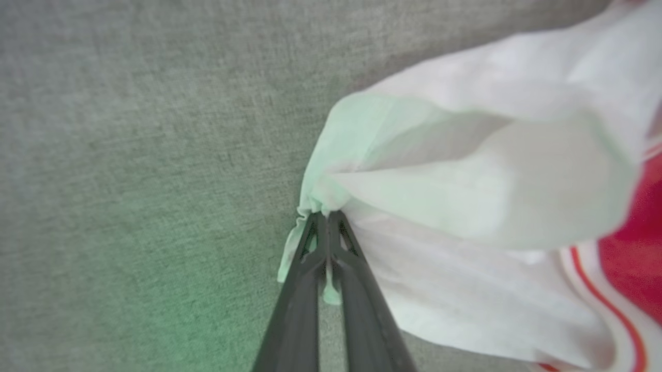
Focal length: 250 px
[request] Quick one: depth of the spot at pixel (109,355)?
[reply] about 3.3 inches
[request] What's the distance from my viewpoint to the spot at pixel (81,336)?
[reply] about 3.2 inches
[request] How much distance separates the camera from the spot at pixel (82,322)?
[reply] about 3.1 inches
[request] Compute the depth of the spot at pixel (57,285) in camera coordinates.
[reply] about 3.0 inches
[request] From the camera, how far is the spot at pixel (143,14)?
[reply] about 2.4 inches
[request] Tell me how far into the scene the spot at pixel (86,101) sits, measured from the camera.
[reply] about 2.5 inches
